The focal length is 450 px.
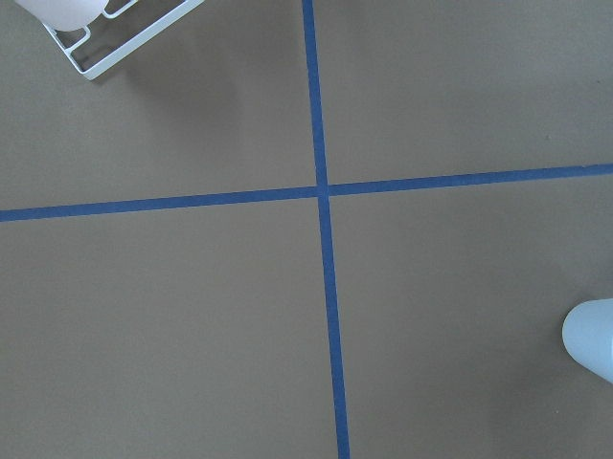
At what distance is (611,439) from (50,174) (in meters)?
0.547

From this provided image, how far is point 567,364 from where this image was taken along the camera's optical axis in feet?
1.266

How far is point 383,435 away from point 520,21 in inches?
15.44

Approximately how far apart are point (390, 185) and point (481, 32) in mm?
165

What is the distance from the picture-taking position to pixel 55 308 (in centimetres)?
39.4

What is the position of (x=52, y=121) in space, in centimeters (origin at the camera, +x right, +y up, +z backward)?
(-23.2, 10.1, -40.5)

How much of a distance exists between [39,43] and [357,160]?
0.313 meters

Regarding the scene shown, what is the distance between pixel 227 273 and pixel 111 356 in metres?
0.124

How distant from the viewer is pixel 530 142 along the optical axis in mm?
399

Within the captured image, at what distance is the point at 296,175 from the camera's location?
400 mm

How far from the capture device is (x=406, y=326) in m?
0.390

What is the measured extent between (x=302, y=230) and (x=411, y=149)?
0.401 feet

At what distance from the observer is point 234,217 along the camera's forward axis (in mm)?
398

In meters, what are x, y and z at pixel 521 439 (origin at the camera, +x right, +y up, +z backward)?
(0.185, -0.179, -0.383)

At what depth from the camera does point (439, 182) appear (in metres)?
0.398

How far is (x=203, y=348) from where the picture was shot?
0.390 meters

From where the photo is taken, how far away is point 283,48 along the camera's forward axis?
1.337 feet

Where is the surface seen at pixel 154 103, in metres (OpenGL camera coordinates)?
(-0.139, 0.117, -0.406)
